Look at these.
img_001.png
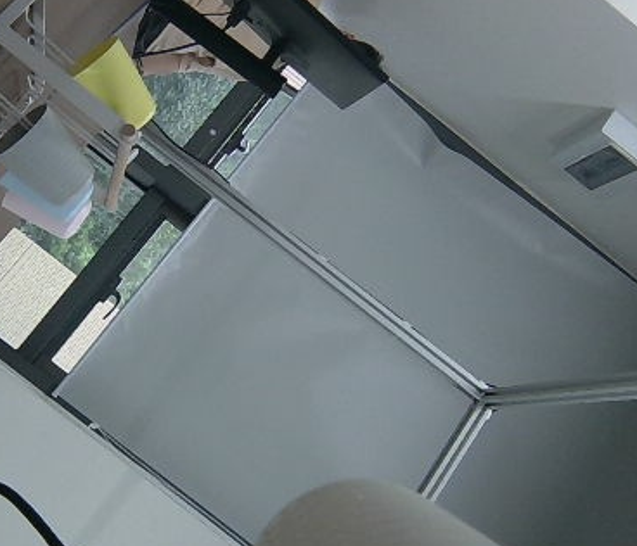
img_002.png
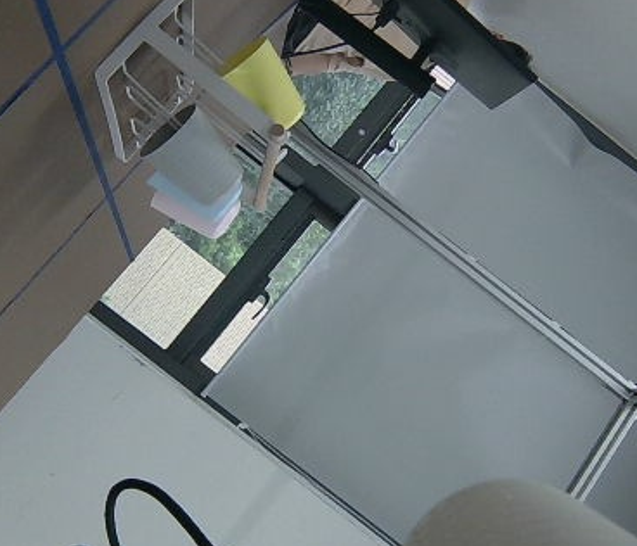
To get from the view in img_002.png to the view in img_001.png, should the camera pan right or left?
Right.
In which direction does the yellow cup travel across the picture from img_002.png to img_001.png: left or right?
Left.
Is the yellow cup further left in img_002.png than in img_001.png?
No.
